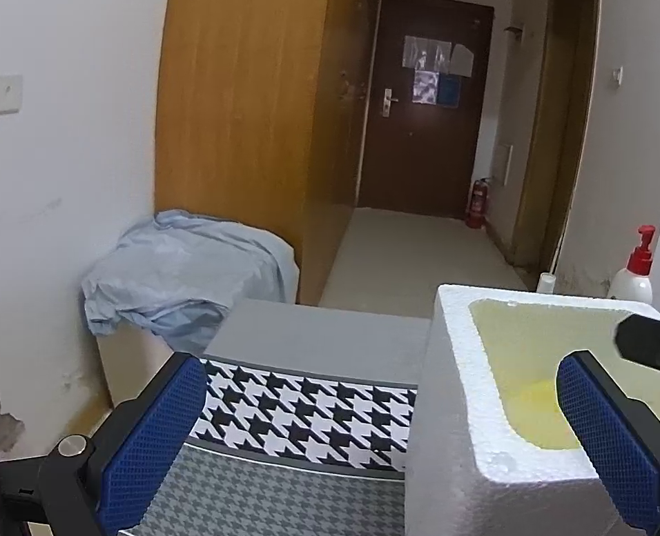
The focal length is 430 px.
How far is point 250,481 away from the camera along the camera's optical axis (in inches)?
11.95

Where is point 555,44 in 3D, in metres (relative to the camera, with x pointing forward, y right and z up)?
(2.211, 1.450, 1.454)

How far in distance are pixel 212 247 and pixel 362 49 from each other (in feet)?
6.475

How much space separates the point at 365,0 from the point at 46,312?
234.0cm

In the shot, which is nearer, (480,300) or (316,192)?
(480,300)

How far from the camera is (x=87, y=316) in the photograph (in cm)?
105.2

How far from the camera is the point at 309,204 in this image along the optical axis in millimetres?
1523

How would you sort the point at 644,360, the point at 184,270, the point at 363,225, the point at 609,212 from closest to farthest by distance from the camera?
the point at 644,360 → the point at 184,270 → the point at 609,212 → the point at 363,225

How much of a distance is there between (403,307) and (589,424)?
2157mm

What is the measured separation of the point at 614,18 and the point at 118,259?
228.6 cm

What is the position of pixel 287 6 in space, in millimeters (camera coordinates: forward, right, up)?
(1182, -159, 834)

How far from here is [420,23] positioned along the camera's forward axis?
328.0cm

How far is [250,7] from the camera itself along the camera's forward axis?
3.924ft

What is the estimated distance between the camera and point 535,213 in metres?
2.662

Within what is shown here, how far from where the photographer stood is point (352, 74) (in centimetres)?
222.7

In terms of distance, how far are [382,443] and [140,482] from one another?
1.012 feet

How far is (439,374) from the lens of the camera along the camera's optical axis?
23.3cm

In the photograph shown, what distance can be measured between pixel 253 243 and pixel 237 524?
115.2 cm

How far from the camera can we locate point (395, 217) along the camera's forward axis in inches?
148.91

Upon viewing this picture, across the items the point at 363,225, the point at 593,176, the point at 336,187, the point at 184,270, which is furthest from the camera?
the point at 363,225

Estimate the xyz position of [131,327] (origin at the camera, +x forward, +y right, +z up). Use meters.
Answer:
(1.070, -0.545, -0.169)

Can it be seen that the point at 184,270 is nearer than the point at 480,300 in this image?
No
